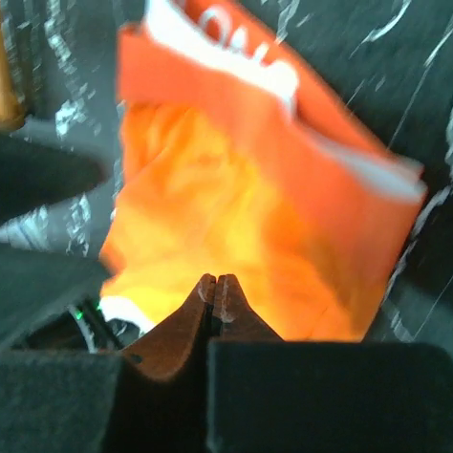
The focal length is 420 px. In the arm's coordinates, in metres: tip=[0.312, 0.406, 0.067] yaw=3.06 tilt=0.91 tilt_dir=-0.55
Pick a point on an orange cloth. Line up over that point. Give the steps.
Orange cloth: at (245, 203)
Spot straight below the gripper: (283, 249)
Gap right in the picture ≈ -0.025 m
Gap up in the picture ≈ 0.012 m
Picture right, in the arm's axes = (cos(yaw), sin(yaw)) = (cos(3.06), sin(3.06)) = (-0.997, 0.082)
Picture up, in the arm's axes = (-sin(yaw), cos(yaw)) = (-0.082, -0.997)
Move = gap right × picture right + gap up × picture up = -0.025 × (-0.997, 0.082) + 0.012 × (-0.082, -0.997) = (0.024, -0.014) m
Goal = tip + move = (0.312, 0.406) + (0.024, -0.014) = (0.336, 0.392) m
Distance to move = √(0.024² + (-0.014)²) = 0.028 m
Lined up before moving (within 0.02 m)? 0.028 ≥ 0.02, so no
